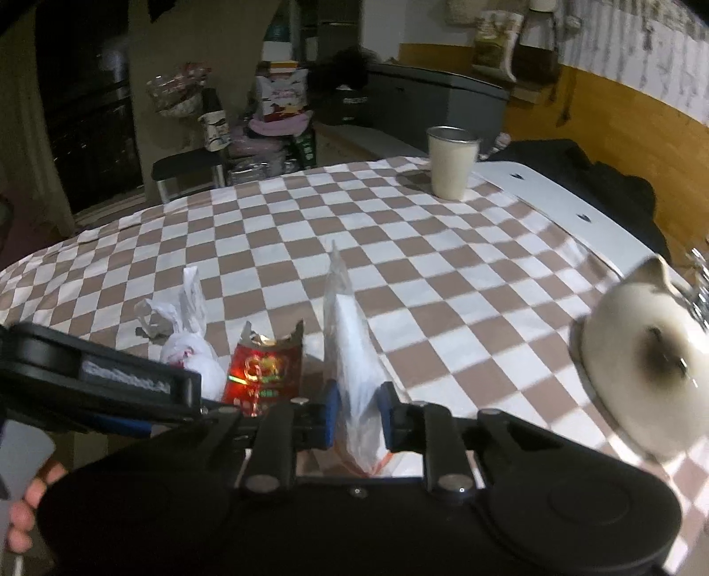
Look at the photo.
How far apart are point (212, 95) and point (375, 301) in real space, point to point?

It comes to 1807 millimeters.

Can you tell if point (450, 355) is more than 100 millimeters away from the camera? Reply YES or NO.

YES.

What's the spatial distance between point (433, 65) and point (396, 175)?

Close to 1534 millimeters.

Is point (466, 135) at a shallower depth than point (396, 175)? Reply YES or NO.

YES.

